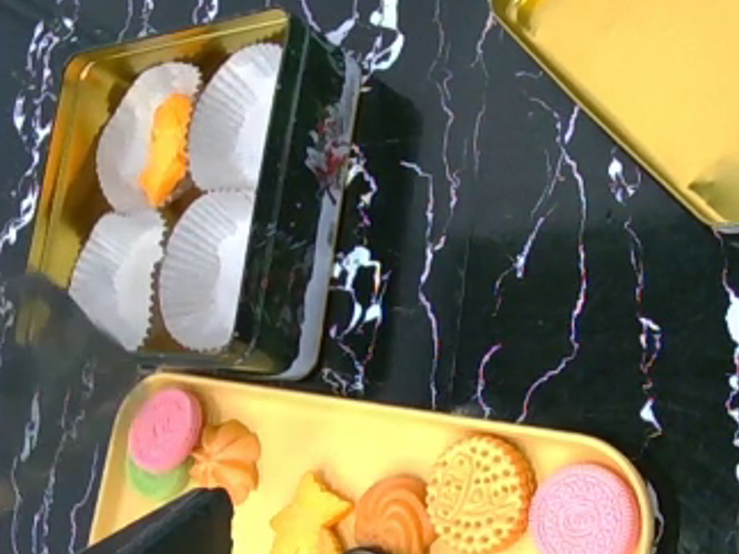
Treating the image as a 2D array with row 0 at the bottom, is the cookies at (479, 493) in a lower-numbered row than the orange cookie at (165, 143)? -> Yes
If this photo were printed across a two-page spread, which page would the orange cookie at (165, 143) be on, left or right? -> Left
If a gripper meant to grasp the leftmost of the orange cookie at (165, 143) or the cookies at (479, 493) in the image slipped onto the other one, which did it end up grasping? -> The cookies
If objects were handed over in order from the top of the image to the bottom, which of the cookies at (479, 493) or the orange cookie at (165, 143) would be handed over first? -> The orange cookie
